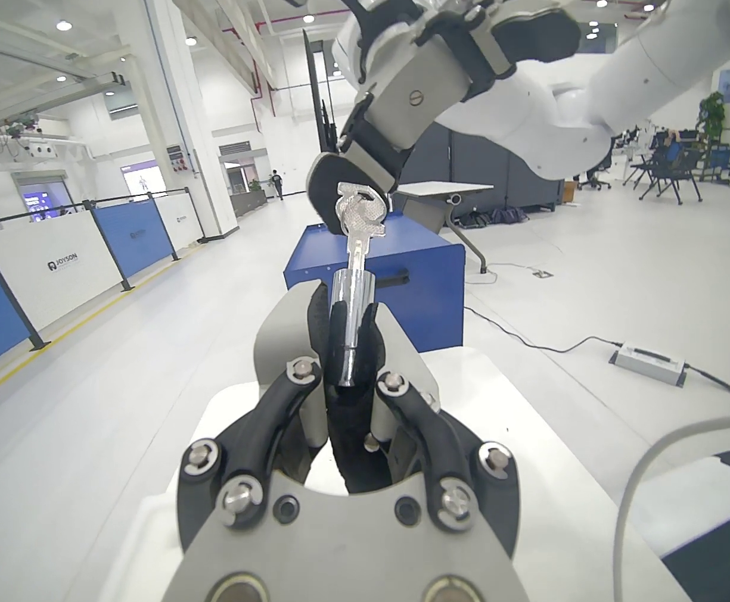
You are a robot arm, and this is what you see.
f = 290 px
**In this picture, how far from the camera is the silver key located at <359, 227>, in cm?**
14.1 cm.

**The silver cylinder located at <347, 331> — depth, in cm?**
11.2 cm.

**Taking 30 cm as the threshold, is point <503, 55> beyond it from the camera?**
No.

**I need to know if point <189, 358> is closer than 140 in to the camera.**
Yes.

